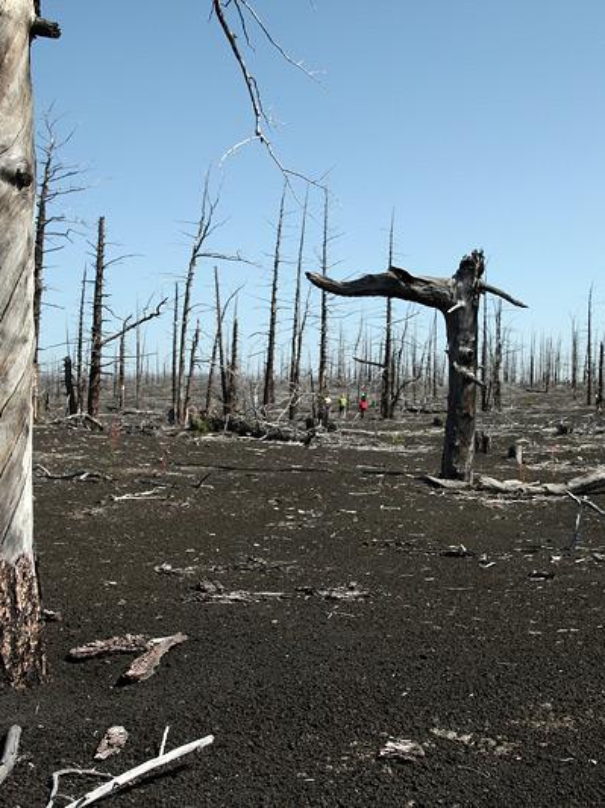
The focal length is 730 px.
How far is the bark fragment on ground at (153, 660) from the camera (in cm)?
335.9
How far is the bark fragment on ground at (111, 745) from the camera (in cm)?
259.4
